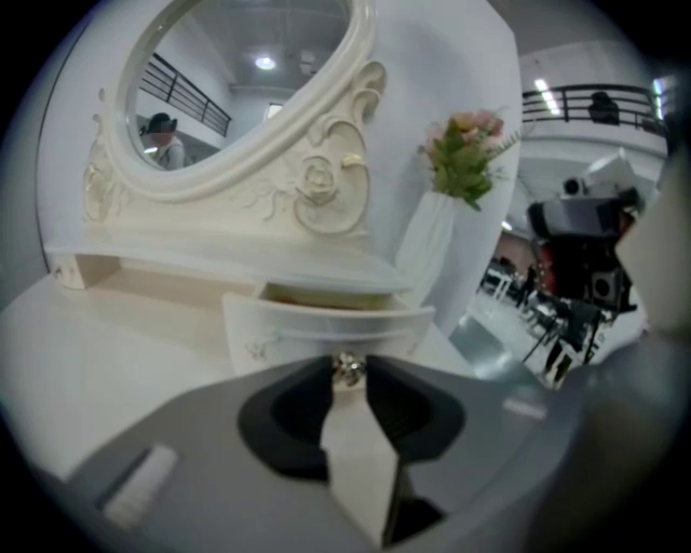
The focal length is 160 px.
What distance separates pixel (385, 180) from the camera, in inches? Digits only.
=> 10.7
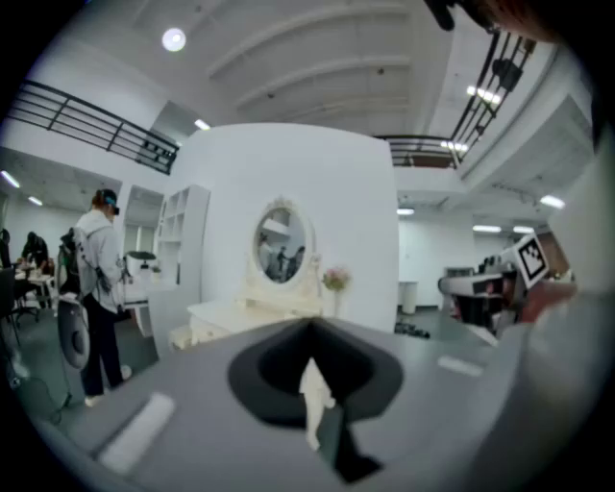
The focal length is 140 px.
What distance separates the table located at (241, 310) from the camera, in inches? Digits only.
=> 35.7
